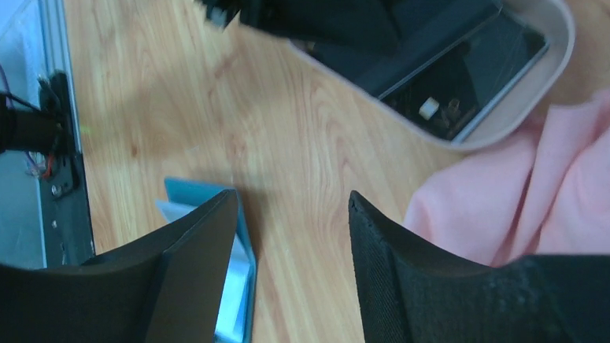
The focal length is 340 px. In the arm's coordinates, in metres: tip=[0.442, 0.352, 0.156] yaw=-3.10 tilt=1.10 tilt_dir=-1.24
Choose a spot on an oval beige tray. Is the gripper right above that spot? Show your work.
Oval beige tray: pixel (532, 0)
Going straight down, the gripper lands at: (377, 201)
Error right in the image ~ 0.107 m
Error up in the image ~ 0.109 m
Image right, in the arm's axes = (cos(yaw), sin(yaw)) = (cos(-3.10), sin(-3.10)) = (-0.999, -0.042)
Image up, in the arm's axes = (-sin(yaw), cos(yaw)) = (0.042, -0.999)
Move = error right * image right + error up * image up = 0.107 * (-0.999, -0.042) + 0.109 * (0.042, -0.999) = (-0.102, -0.113) m
Goal = tip + move = (0.442, 0.352) + (-0.102, -0.113) = (0.340, 0.239) m
Length of the move = sqrt((-0.102)**2 + (-0.113)**2) = 0.152 m
Lined up (within 0.02 m)? 0.152 >= 0.02, so no
